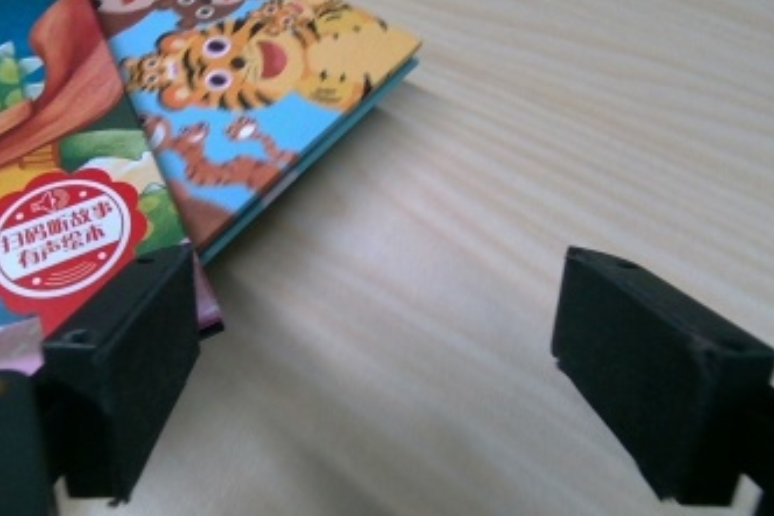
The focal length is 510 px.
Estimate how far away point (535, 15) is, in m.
0.210
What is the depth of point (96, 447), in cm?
6.3
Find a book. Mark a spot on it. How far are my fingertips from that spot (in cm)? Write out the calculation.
Where the fingertips would meet: pixel (365, 265), depth ≈ 11.2 cm
Book: pixel (259, 64), depth ≈ 15.4 cm
Ahead = object depth - fingertip depth = 15.4 - 11.2 = 4.2 cm
Right of the fingertips ≈ -2.9 cm
Down from the fingertips ≈ -5.8 cm
Distance = √(ahead² + right² + down²) = √(4.2² + (-2.9)² + (-5.8)²) = 7.7 cm
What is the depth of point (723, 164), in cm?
16.8
